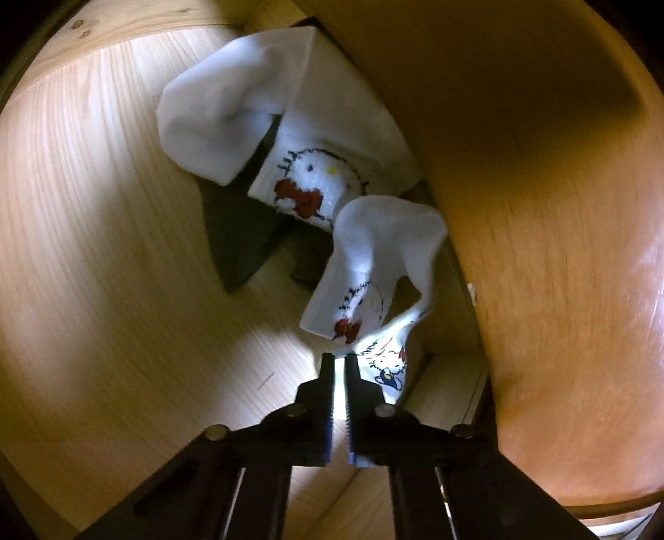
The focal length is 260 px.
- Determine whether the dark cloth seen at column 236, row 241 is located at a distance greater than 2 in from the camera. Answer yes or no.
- Yes.
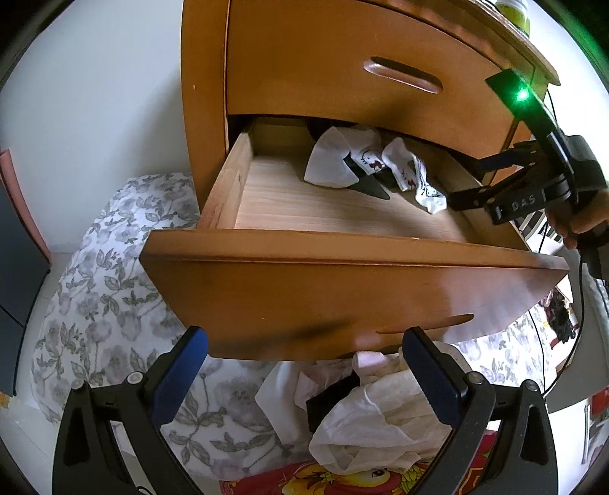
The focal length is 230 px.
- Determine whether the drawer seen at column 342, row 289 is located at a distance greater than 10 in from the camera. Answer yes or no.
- No.
